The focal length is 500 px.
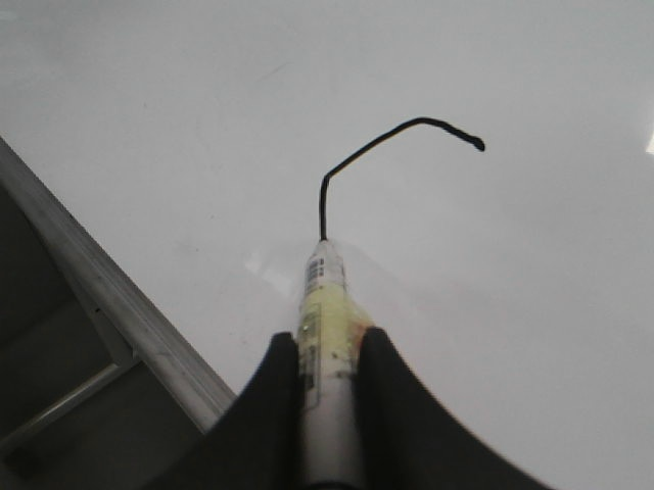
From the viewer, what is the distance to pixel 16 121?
32.5 centimetres

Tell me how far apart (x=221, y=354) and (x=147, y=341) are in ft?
0.13

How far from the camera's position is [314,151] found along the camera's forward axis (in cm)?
22.6

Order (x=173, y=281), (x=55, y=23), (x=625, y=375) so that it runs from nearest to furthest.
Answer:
(x=625, y=375)
(x=173, y=281)
(x=55, y=23)

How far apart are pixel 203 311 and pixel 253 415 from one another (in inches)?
6.28

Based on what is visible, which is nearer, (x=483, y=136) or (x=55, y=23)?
(x=483, y=136)

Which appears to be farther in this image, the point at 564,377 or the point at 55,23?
the point at 55,23

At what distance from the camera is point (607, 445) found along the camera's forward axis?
15.9 centimetres

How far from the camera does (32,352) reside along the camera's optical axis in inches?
45.52

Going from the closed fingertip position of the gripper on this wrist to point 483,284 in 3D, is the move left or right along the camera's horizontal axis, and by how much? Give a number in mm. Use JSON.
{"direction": "right", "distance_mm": 55}

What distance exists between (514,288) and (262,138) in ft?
0.43

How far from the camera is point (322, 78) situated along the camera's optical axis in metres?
0.23

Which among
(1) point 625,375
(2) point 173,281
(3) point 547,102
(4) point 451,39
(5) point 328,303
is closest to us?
(5) point 328,303

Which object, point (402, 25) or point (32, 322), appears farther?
point (32, 322)

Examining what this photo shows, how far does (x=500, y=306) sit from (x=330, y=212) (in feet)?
0.26

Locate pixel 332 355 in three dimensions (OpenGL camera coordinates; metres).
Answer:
(0.000, -0.027, -0.109)

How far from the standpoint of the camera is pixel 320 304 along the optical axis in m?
0.14

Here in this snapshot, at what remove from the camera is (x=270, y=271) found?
222 millimetres

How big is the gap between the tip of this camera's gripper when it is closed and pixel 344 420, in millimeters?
25

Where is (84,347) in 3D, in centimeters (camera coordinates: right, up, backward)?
(-55.6, -25.5, -113.6)

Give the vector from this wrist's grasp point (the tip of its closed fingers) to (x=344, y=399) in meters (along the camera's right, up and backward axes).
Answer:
(0.002, 0.000, 0.020)

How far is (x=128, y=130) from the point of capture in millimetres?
279

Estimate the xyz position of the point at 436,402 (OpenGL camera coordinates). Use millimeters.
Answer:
(17, -28, -83)

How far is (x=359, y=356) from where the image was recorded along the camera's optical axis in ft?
0.34

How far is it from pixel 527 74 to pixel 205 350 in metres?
0.18

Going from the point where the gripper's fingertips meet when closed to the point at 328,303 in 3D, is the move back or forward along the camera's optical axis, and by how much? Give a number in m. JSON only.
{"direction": "forward", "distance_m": 0.020}

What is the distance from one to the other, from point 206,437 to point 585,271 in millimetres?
144
